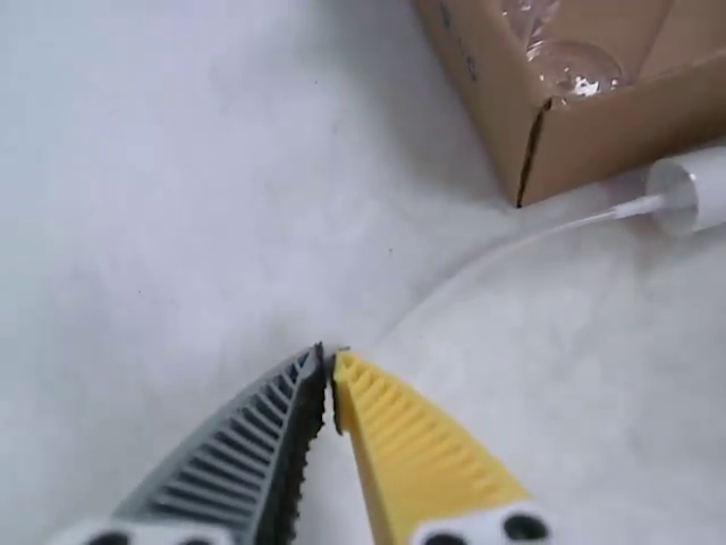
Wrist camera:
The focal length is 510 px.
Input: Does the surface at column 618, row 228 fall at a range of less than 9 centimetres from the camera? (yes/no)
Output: No.
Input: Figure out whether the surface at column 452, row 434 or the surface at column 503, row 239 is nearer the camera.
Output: The surface at column 452, row 434.
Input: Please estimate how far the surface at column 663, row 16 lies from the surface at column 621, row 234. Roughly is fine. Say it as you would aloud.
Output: Eight centimetres.
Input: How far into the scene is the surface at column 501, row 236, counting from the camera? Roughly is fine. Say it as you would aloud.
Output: Seventeen centimetres.
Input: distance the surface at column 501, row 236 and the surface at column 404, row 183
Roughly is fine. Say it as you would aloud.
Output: Four centimetres.
